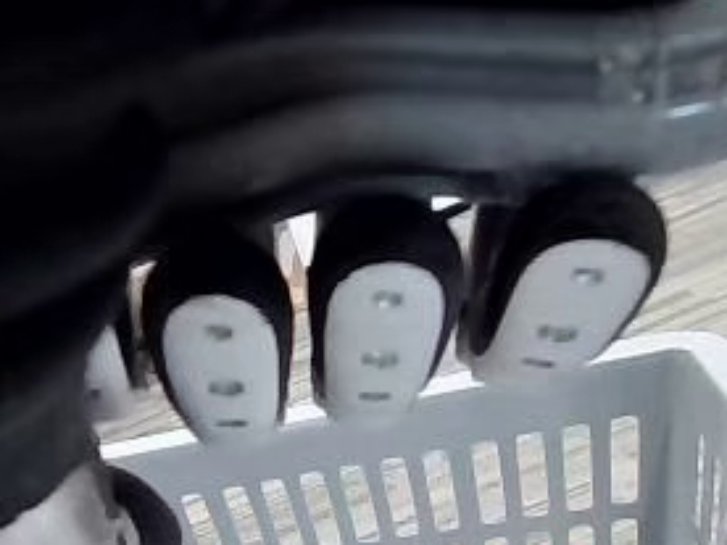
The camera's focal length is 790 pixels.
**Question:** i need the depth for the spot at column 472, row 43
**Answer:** 9.3 centimetres

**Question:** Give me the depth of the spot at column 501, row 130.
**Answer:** 9.6 centimetres

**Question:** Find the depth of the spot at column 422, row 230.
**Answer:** 10.1 centimetres

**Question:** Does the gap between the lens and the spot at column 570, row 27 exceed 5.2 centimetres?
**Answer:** yes

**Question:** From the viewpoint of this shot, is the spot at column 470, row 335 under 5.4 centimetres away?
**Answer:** no

